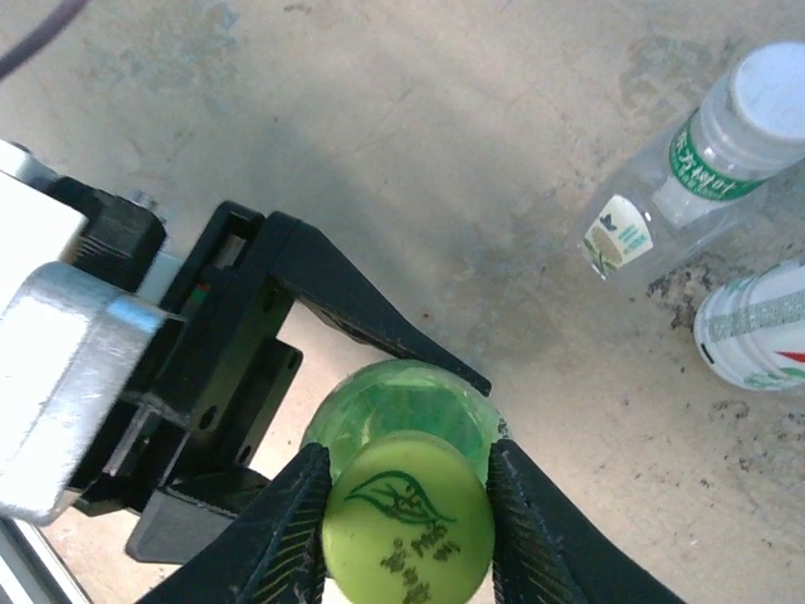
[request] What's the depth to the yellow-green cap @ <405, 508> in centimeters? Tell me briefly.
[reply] 8.6 cm or so.
